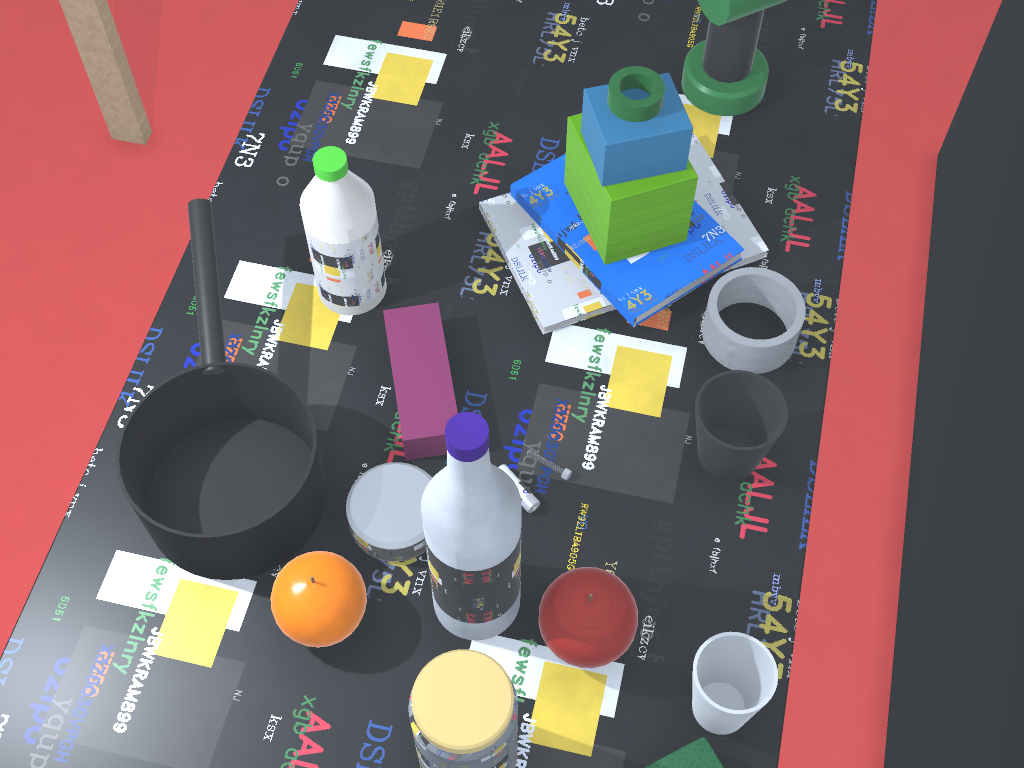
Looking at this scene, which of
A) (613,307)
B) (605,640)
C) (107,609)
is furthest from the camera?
(613,307)

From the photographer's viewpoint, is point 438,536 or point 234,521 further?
point 234,521

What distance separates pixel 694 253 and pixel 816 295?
13.0 centimetres

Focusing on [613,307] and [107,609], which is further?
[613,307]

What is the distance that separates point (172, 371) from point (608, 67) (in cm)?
59.4

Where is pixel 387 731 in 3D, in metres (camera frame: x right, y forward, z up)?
(-0.103, 1.087, -0.288)

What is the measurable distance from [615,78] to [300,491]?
46.4 cm

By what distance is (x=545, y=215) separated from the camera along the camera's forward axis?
133.1 centimetres

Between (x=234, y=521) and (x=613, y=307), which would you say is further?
(x=613, y=307)

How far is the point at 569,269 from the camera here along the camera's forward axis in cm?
131.7

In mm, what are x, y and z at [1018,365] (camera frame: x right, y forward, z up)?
(651, 1686, 24)

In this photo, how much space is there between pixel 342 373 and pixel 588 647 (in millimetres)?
378

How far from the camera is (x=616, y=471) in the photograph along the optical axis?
1212mm

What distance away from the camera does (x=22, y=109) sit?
269.4cm

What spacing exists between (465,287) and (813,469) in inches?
15.16

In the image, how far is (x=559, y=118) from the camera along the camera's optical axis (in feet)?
4.717

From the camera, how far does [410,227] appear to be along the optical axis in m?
1.360

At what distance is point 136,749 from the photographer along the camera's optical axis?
1.079 meters

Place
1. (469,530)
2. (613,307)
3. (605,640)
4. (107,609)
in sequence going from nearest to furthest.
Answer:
(469,530)
(605,640)
(107,609)
(613,307)

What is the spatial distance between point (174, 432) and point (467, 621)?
13.16 inches

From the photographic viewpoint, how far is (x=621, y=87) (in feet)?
3.928

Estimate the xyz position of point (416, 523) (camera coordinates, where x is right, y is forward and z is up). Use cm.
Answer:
(-8.3, 114.7, -12.2)

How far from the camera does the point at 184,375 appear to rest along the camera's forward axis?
1158 millimetres
